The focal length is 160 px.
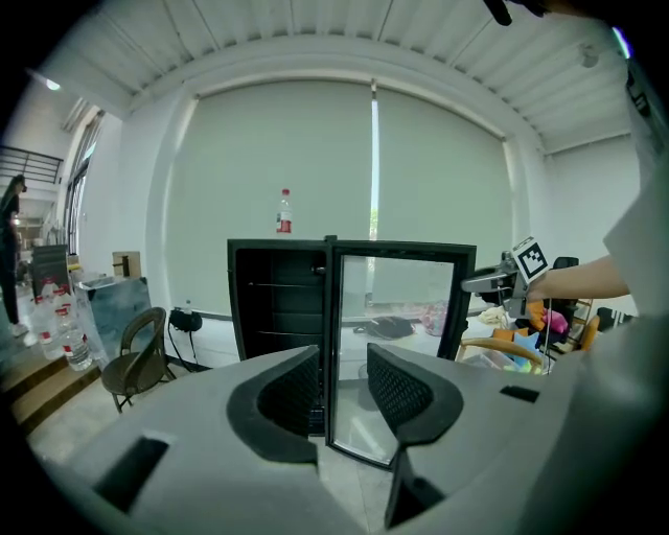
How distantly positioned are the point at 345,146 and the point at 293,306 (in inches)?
46.00

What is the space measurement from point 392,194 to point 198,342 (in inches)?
72.58

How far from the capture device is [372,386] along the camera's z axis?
9.8cm

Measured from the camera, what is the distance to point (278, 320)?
2.730 ft

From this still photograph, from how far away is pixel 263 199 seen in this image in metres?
1.020

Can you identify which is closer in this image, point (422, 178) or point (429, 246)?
point (429, 246)

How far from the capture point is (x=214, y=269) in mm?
1058

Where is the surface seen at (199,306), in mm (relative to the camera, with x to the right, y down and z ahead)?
(-1210, 340, 1090)

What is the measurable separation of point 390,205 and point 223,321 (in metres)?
1.659

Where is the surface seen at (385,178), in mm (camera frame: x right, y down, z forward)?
(345, -669, 1068)

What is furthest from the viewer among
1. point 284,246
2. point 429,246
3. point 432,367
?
point 284,246

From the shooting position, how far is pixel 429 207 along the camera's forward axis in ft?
3.681

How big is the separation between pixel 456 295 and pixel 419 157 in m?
1.282

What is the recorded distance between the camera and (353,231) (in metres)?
1.110

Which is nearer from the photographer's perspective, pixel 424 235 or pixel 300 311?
pixel 300 311

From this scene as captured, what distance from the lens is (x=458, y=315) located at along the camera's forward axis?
0.307m

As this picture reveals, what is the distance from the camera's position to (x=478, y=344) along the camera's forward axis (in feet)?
1.679

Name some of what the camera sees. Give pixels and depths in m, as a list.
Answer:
- fridge (277, 304): 0.820 m
- bottle (284, 210): 0.629 m
